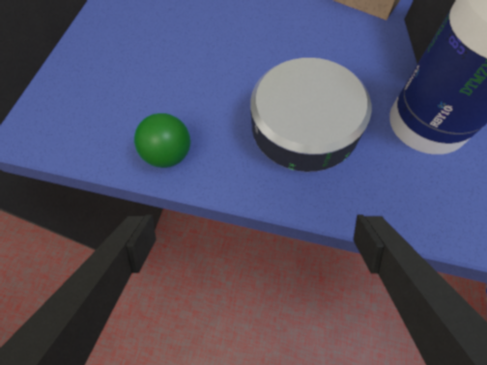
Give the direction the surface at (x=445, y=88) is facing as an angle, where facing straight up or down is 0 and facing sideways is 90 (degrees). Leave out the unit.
90
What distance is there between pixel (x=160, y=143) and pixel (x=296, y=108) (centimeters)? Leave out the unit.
9.5
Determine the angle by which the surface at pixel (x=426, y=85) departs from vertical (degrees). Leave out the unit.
0
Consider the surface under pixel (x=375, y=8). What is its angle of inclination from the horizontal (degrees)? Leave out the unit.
90
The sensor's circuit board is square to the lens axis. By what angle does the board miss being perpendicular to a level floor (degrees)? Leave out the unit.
65
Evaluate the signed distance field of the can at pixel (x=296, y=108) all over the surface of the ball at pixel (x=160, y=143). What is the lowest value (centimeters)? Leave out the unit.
4.7
